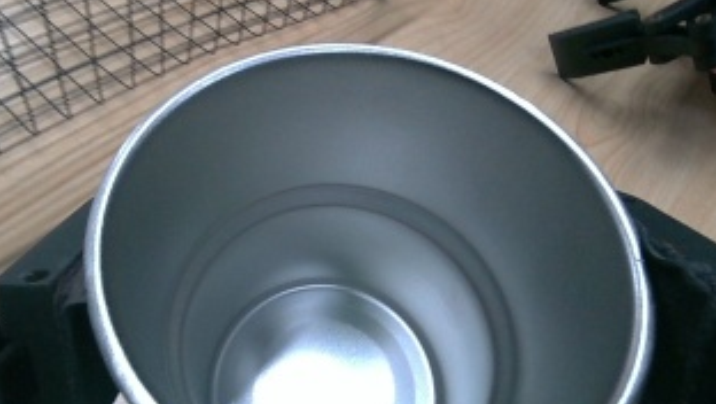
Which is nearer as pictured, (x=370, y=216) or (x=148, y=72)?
(x=370, y=216)

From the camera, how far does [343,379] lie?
0.113 m

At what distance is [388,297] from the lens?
0.391 feet

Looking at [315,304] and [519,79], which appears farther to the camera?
[519,79]

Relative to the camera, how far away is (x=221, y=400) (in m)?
0.105

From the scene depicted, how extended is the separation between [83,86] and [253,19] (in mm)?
87

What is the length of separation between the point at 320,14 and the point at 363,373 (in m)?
0.196

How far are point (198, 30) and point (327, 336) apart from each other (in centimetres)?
16.9

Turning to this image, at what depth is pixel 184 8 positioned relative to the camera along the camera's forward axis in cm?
23.5

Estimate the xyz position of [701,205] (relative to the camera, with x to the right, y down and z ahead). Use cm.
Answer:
(15.0, 0.2, 22.6)

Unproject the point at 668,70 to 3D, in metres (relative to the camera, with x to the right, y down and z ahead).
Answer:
(0.173, -0.073, 0.289)

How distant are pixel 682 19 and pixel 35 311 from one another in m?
0.257

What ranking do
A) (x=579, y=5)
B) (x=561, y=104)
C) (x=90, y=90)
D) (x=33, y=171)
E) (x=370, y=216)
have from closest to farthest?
(x=370, y=216), (x=33, y=171), (x=90, y=90), (x=561, y=104), (x=579, y=5)

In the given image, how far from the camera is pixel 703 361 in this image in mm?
70

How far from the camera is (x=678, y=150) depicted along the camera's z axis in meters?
0.247

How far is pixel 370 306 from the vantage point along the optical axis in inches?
4.76

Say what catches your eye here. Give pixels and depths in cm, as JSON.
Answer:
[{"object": "shiny steel cup", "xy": [363, 288], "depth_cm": 12.0}]

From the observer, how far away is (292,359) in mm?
114
